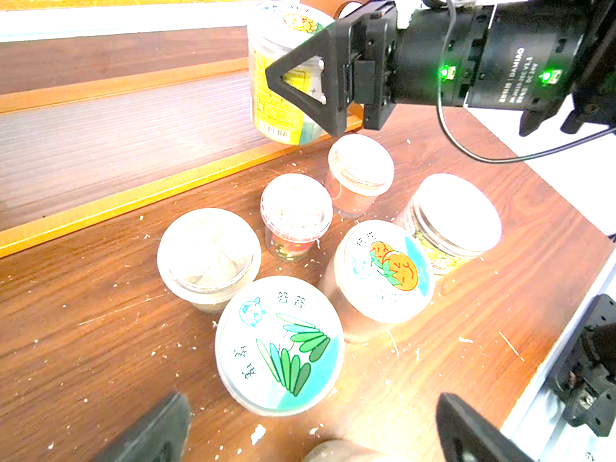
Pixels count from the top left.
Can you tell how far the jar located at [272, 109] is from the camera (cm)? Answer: 26.9
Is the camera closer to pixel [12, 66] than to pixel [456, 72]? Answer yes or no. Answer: no
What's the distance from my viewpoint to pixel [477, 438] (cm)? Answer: 6.5
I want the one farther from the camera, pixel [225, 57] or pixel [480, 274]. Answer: pixel [225, 57]
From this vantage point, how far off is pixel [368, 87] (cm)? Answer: 19.5
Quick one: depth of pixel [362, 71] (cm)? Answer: 19.0
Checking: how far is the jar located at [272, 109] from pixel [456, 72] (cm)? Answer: 16.1
